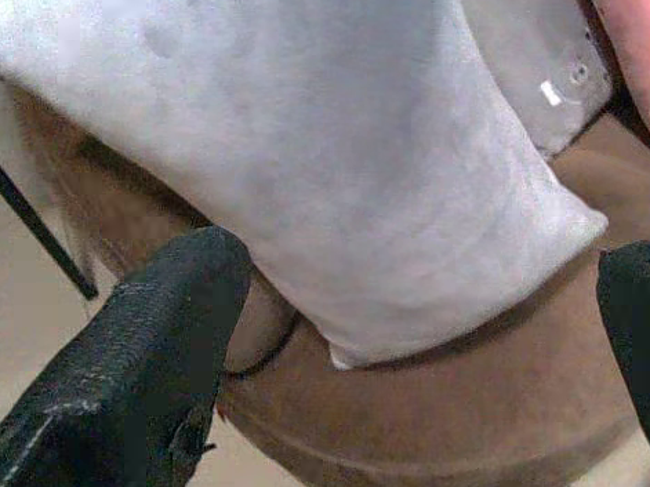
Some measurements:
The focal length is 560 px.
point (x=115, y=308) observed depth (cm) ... 7.4
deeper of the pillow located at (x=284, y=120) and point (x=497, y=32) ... point (x=497, y=32)
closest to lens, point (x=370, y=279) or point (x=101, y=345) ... point (x=101, y=345)
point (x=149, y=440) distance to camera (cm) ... 6.9
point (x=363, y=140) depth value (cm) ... 35.7
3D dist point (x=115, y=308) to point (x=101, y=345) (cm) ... 0.7
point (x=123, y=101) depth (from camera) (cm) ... 32.4
